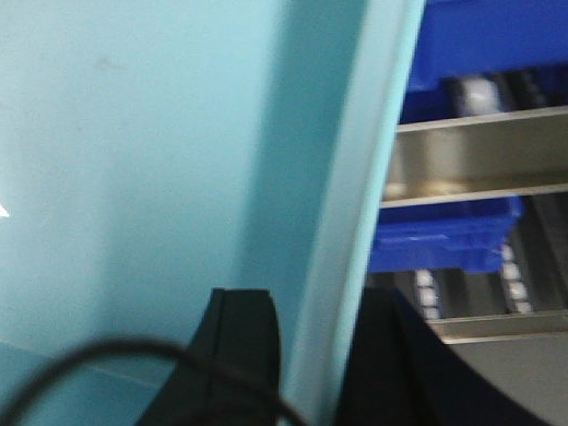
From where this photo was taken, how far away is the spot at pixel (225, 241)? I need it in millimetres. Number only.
185
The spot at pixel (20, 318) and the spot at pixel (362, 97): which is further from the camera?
spot at pixel (20, 318)
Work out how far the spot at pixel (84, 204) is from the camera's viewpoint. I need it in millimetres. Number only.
188
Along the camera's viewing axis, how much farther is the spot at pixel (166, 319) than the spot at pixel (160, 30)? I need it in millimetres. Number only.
29
